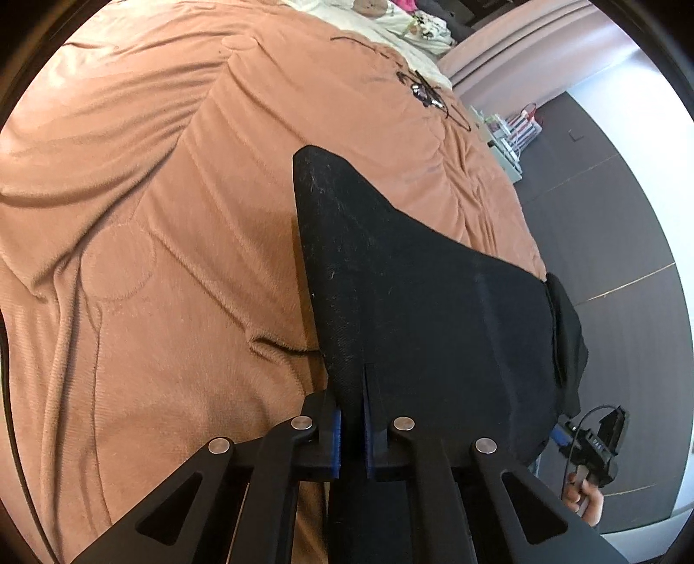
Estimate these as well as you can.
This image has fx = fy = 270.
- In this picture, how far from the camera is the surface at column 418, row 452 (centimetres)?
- The camera is 6.3 cm from the surface at column 418, row 452.
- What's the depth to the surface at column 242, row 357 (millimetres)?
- Looks like 142 mm.
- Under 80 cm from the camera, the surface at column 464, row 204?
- yes
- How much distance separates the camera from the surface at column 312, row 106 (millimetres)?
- Looks like 237 mm.
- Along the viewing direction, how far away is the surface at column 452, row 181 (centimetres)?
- 38.9 cm, roughly.
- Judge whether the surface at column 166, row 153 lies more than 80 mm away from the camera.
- yes
